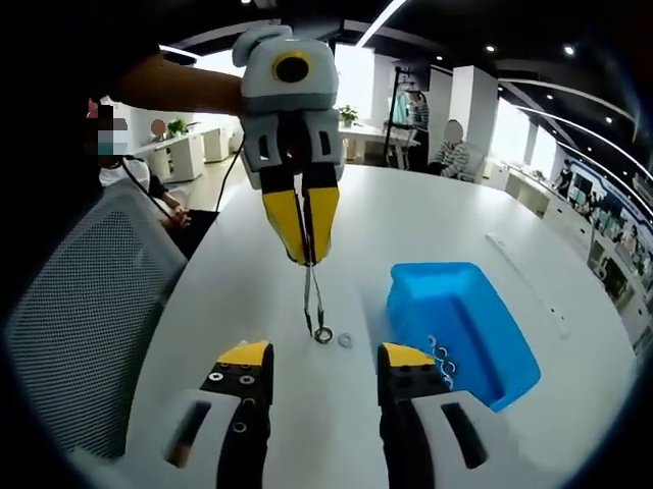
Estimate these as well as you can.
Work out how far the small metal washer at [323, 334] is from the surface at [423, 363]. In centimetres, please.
around 13.4 centimetres
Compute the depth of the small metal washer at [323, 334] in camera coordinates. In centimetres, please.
around 20.0 centimetres
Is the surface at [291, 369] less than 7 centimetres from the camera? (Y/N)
N
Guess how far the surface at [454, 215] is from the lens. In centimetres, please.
around 46.2 centimetres
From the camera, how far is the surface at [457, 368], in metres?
around 0.163 metres
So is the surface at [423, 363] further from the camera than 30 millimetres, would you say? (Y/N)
Y
